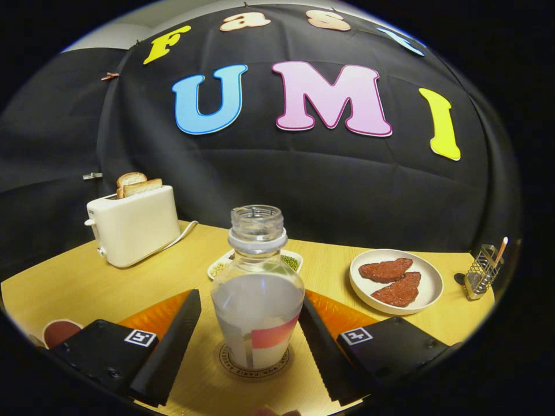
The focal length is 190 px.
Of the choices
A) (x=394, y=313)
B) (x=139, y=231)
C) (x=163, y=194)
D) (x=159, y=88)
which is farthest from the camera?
(x=159, y=88)

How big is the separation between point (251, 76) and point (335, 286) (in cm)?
66.6

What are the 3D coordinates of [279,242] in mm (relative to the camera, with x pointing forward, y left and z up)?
(98, -1, -21)

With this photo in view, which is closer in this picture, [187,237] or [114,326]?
[114,326]

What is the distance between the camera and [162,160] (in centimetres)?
60.7

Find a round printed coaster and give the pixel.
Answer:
(256, 374)

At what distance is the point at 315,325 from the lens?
90mm

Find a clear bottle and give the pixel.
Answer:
[256,289]

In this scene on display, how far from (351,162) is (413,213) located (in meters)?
0.266

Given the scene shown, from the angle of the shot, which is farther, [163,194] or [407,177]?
[407,177]

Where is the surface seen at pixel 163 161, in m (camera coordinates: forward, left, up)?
(0.606, 0.423, 0.210)

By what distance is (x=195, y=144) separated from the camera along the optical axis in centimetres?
56.3

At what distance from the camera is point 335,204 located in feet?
1.713

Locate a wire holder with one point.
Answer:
(483, 271)

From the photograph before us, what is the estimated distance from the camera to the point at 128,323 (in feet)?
0.202

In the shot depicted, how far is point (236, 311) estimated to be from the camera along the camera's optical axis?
3.45 inches

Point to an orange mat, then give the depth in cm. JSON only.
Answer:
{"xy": [152, 316], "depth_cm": 7.8}

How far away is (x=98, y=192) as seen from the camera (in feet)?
2.154

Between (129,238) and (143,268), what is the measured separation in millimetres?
78

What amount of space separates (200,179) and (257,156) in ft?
0.710

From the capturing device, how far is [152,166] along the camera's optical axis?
62.4 cm
